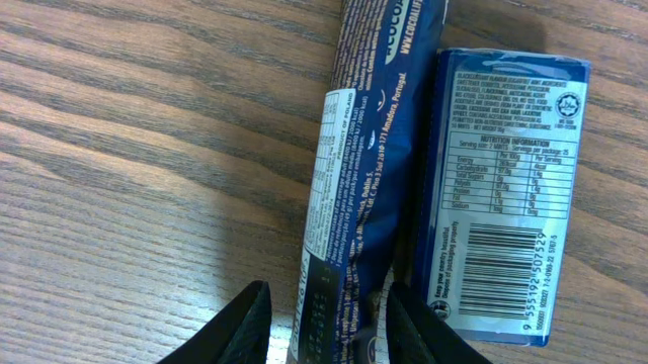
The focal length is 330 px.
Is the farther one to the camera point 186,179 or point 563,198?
point 186,179

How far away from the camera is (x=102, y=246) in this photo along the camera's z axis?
111 mm

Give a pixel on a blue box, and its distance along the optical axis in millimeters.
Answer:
[502, 182], 85 millimeters

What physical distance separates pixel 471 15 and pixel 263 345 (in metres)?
0.118

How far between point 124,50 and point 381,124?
0.088 metres

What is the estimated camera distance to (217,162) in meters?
0.109

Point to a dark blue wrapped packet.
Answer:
(360, 182)

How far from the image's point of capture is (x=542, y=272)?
0.087 meters

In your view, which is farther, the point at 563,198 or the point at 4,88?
the point at 4,88

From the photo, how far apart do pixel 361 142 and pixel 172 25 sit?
0.246 feet

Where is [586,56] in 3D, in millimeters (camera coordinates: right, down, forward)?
(84, -41, 105)

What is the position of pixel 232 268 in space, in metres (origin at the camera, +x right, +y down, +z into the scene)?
(-0.032, 0.029, 0.112)

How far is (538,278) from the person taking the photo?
88mm

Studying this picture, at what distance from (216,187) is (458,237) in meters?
0.076

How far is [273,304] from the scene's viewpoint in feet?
0.369

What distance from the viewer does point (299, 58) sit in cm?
10.6

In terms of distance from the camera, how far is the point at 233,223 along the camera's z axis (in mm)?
110

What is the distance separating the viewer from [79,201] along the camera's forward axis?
0.361 feet
